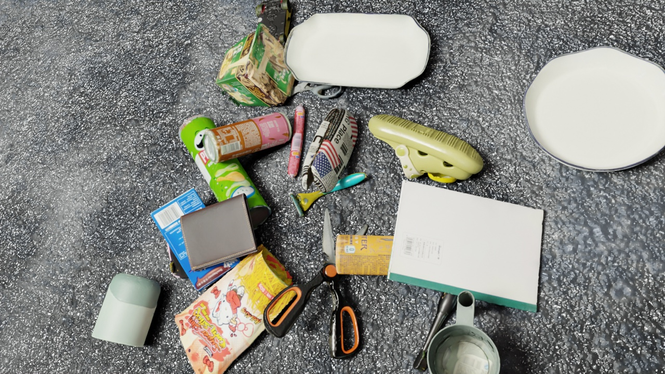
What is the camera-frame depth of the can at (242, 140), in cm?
82.6
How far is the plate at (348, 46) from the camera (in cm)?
87.0
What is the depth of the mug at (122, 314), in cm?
80.2
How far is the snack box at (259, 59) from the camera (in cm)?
89.1
